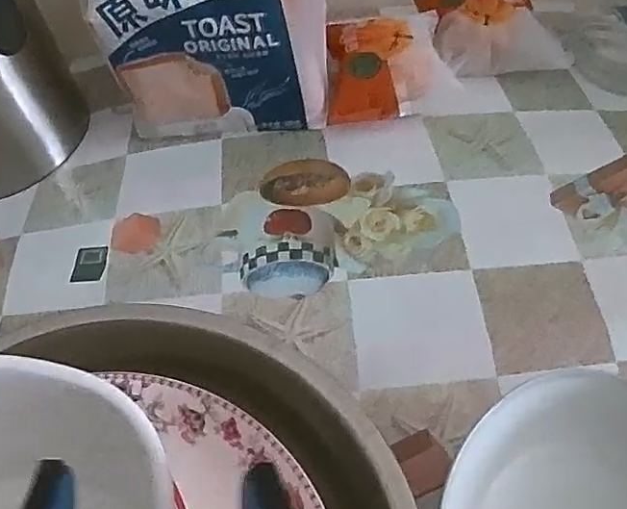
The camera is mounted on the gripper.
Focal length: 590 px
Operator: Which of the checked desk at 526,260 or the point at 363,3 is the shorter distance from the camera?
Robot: checked desk at 526,260
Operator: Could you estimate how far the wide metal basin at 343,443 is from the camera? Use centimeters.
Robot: 19.8
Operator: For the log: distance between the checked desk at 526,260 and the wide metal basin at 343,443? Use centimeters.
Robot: 16.6
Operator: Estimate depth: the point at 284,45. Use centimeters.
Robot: 32.6
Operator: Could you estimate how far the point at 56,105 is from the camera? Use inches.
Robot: 14.8
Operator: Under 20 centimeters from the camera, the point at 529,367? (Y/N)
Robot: N
